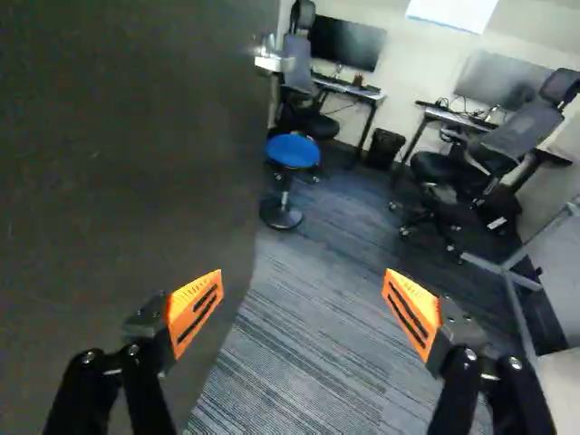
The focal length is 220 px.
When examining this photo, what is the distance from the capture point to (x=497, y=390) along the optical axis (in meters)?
0.10

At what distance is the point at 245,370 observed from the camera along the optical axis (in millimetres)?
873

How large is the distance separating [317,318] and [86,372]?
43.22 inches

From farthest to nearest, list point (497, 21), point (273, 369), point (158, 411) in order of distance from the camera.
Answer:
point (497, 21) > point (273, 369) > point (158, 411)

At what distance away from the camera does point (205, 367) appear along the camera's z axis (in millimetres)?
771

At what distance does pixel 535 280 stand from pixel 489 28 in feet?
7.09

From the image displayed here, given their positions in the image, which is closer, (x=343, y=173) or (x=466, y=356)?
(x=466, y=356)

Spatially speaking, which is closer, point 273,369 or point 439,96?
point 273,369

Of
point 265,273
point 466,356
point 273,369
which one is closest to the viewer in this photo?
point 466,356

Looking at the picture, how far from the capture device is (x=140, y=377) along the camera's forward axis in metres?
0.09

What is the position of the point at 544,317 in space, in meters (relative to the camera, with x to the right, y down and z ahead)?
(1.556, 0.581, 1.315)

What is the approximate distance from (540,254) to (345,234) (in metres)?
1.49

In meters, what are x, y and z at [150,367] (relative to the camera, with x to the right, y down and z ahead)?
(-0.066, 0.064, 0.096)

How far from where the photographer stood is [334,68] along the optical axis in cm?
248.1

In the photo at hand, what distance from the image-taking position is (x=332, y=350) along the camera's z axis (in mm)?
992

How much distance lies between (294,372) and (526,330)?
129.4 cm

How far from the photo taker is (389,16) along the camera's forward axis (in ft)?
6.80

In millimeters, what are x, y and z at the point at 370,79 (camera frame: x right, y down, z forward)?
(799, -1631, 2391)

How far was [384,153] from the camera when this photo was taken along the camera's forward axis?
2.54 meters

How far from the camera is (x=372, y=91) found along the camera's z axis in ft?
7.56

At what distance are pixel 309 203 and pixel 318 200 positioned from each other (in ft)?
0.34

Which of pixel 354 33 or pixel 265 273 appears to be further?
pixel 354 33

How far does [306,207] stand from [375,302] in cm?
88.5
